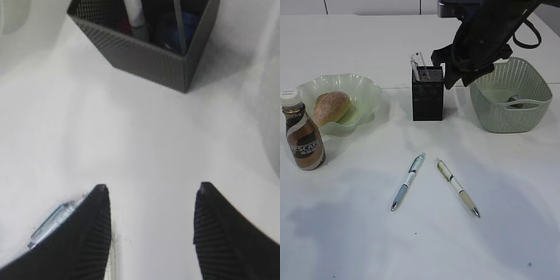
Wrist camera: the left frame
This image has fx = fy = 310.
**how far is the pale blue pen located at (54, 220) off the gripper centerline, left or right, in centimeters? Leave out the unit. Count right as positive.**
-7.9

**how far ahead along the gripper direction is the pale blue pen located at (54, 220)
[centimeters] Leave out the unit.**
10.9

